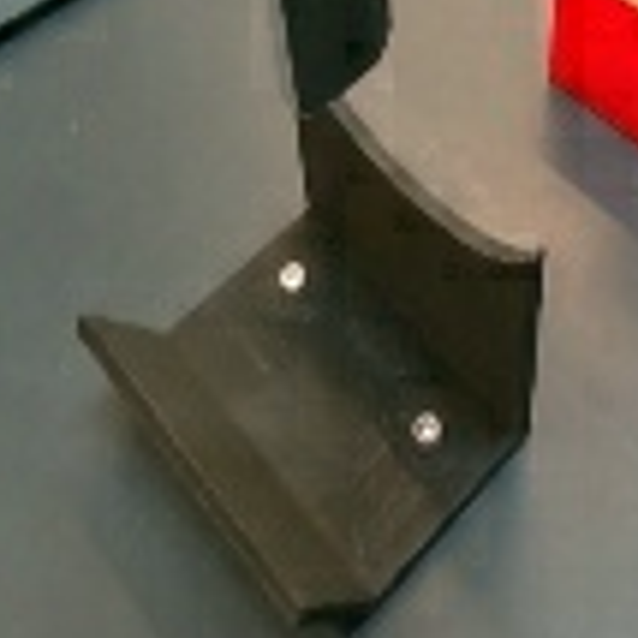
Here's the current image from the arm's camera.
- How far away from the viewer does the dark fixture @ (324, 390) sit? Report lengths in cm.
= 34.7
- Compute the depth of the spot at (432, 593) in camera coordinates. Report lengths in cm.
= 31.0
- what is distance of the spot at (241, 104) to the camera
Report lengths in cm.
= 43.9
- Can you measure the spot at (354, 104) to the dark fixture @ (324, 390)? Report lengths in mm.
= 126
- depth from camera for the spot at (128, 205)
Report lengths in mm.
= 415
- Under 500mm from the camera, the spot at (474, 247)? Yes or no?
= yes
